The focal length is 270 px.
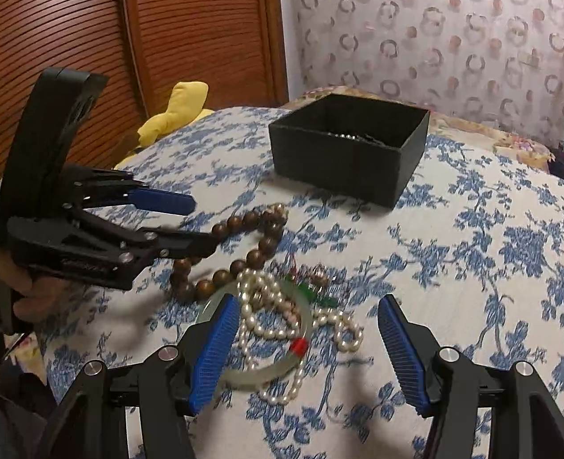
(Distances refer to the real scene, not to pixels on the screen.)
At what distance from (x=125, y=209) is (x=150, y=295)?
145 millimetres

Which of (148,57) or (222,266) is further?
(148,57)

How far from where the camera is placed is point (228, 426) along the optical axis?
0.113 metres

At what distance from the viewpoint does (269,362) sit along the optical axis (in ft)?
0.457

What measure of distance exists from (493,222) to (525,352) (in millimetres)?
125

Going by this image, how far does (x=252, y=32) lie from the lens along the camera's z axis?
104.8 cm

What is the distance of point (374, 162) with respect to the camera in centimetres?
20.1

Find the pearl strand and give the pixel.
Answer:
[266,310]

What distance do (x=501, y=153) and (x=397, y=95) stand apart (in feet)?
3.963

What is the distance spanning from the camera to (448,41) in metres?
1.293

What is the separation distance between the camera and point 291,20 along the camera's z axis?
179.2 cm

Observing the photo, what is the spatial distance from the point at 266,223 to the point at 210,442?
158mm

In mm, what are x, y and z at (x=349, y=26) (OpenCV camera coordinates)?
(469, -1549, 1623)

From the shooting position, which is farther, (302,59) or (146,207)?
(302,59)

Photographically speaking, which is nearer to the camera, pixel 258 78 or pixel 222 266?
pixel 222 266

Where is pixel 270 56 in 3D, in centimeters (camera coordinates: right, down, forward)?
(-8.1, -88.9, 121.3)

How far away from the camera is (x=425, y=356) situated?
7.1 cm

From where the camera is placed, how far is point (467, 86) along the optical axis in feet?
4.625
